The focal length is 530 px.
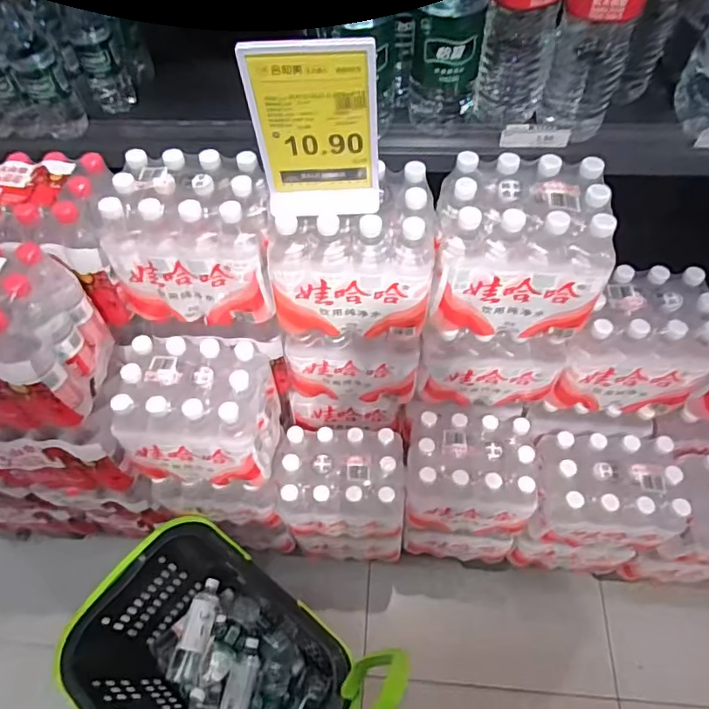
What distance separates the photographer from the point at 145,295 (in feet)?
2.90

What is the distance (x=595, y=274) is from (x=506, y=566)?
3.029 ft

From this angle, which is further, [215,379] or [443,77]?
[215,379]

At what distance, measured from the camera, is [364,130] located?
0.67 meters

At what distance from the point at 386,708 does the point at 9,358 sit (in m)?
0.62

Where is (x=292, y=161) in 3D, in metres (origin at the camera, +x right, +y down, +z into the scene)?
(-0.082, -0.257, 0.712)

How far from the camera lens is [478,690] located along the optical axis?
1.30 meters

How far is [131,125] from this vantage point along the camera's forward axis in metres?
0.91

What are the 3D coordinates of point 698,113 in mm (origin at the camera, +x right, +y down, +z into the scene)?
(506, -355, 786)

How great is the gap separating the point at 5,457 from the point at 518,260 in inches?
35.91

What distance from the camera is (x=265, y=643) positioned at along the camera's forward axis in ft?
4.23

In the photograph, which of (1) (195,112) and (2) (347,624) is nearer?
(1) (195,112)

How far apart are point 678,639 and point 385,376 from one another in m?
1.04

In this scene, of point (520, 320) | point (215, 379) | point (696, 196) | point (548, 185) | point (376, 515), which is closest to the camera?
point (548, 185)

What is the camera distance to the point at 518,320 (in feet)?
2.75

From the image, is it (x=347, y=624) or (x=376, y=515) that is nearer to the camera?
(x=376, y=515)

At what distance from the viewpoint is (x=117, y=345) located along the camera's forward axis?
0.96 m

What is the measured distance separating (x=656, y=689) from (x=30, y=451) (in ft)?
4.85

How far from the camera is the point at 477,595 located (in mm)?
1385

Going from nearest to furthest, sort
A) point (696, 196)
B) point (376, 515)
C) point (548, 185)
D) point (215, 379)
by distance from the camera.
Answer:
point (548, 185)
point (215, 379)
point (376, 515)
point (696, 196)

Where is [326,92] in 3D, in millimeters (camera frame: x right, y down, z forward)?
(-32, -306, 624)

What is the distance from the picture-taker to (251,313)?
2.960 ft

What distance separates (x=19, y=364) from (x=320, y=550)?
79.4 centimetres
